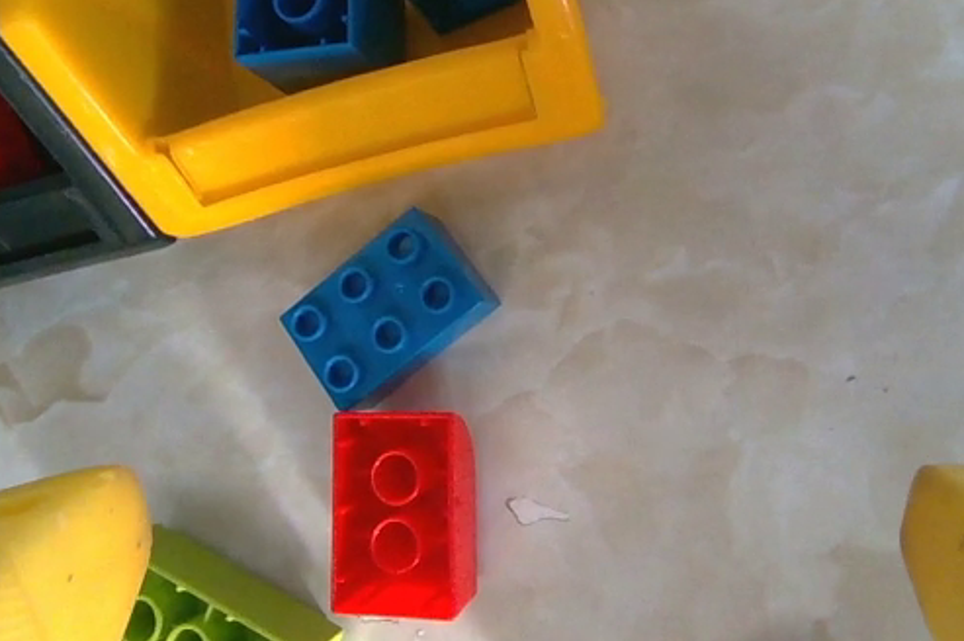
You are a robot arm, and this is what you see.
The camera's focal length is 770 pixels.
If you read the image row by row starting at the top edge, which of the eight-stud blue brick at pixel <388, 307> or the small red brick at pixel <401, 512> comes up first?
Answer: the eight-stud blue brick
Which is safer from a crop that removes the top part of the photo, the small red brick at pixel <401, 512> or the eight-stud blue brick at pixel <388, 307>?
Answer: the small red brick
